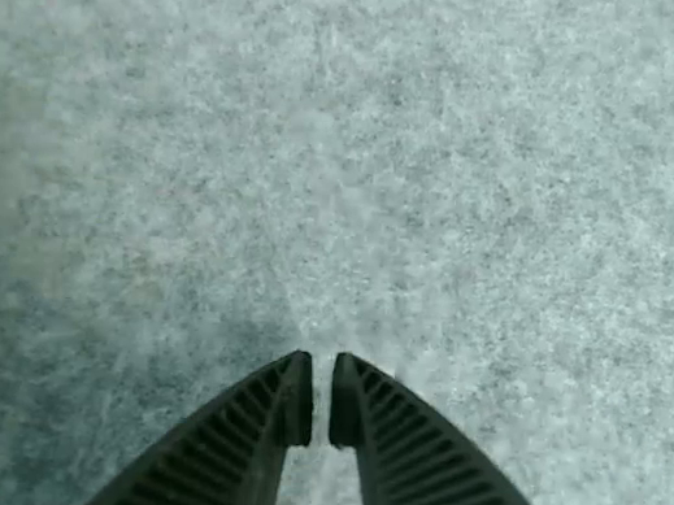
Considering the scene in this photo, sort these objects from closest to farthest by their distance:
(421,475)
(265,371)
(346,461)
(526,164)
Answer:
(421,475), (265,371), (346,461), (526,164)

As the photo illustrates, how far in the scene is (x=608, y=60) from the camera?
178 mm

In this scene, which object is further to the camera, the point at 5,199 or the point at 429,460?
the point at 5,199

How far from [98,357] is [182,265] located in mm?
27

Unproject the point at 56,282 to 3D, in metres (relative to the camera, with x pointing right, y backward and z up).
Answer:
(-0.063, -0.133, -0.007)

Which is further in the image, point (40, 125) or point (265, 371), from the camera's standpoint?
point (40, 125)

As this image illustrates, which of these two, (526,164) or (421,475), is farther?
(526,164)

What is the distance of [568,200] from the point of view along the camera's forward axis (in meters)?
0.161

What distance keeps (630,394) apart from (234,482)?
11.1 centimetres

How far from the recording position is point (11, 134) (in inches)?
5.49

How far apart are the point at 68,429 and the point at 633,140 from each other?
6.57 inches

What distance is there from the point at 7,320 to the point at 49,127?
4.6cm

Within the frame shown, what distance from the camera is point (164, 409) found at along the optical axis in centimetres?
13.0

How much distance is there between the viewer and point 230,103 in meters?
0.152

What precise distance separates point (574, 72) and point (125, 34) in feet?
0.416

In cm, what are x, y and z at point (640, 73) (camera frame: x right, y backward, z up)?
(9.3, -17.9, 5.5)

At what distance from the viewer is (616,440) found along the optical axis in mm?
147

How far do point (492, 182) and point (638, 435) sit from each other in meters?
0.075

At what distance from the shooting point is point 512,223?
0.512 feet

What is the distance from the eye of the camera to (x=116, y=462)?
126 mm

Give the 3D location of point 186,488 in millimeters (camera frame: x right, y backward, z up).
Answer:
(-22, -85, -34)

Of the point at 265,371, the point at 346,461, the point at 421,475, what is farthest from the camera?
the point at 346,461

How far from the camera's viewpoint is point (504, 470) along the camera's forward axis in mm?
140
